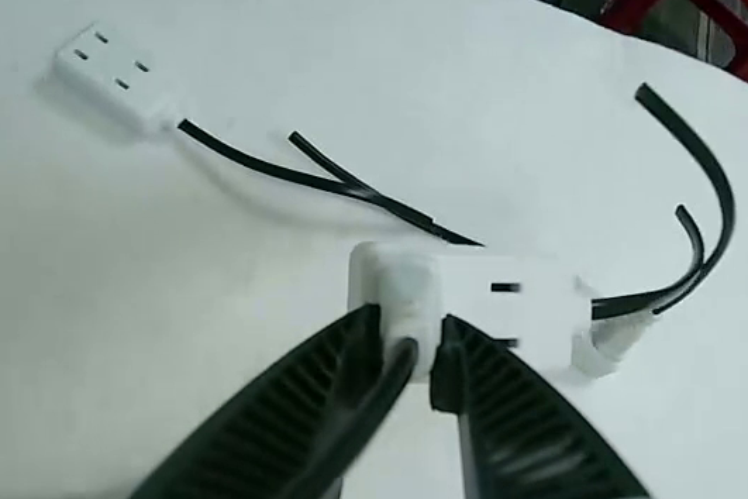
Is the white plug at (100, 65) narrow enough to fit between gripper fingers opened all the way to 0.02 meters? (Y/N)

N.

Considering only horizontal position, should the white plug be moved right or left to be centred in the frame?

Right.

